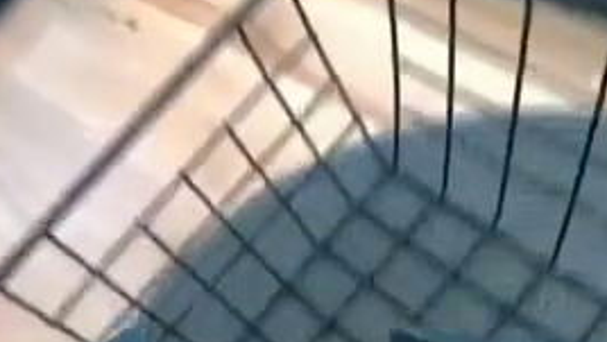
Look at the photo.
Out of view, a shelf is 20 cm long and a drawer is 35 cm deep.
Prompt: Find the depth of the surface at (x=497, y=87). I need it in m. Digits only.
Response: 0.380

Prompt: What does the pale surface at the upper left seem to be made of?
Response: It seems to be made of wood.

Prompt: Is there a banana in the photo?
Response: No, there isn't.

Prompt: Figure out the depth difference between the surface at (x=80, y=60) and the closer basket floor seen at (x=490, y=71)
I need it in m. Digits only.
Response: 0.088

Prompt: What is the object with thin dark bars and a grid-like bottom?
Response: It is a wire basket.

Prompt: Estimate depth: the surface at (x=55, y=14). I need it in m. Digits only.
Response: 0.502

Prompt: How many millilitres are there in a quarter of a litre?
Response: There are 250 millilitres in a quarter of a litre.

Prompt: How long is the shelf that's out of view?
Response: 20 cm

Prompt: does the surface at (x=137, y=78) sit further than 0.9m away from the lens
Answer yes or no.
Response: No

